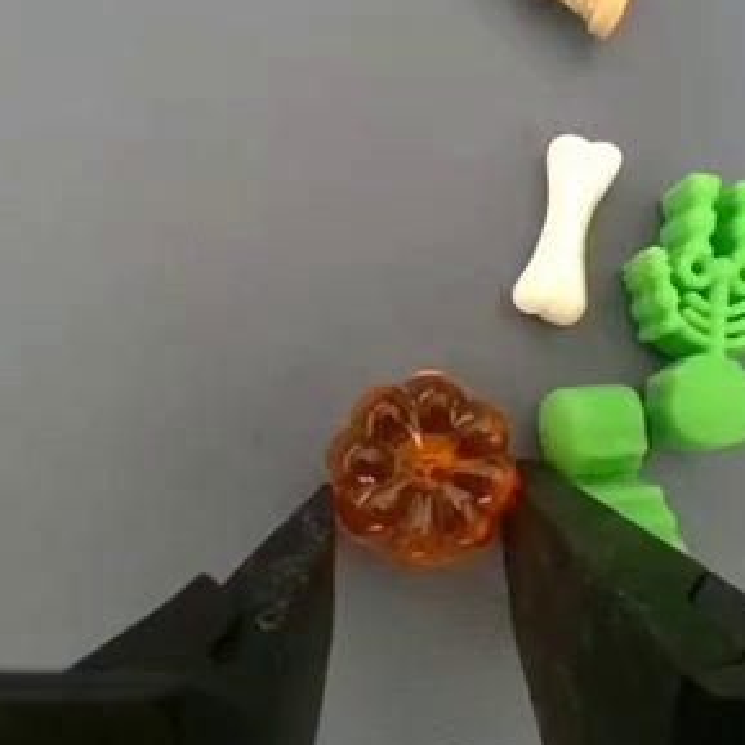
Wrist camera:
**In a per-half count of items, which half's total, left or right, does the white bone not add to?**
left

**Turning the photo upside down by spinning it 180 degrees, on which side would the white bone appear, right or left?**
left

